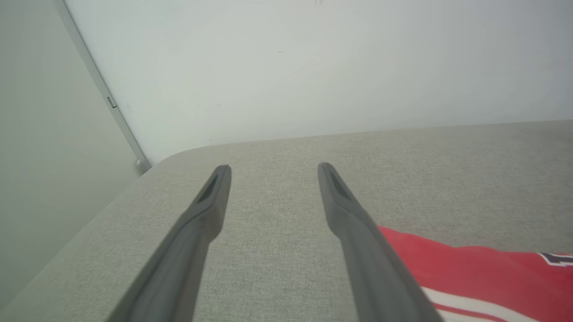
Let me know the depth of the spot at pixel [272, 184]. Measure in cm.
Roughly 32.3 cm.
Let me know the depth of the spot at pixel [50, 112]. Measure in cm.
Roughly 53.5 cm.
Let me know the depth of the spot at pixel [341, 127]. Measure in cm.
Roughly 62.3 cm.
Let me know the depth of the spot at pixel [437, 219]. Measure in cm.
Roughly 22.4 cm.
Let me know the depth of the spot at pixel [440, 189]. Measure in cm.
Roughly 25.9 cm.
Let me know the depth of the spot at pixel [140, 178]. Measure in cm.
Roughly 44.0 cm.
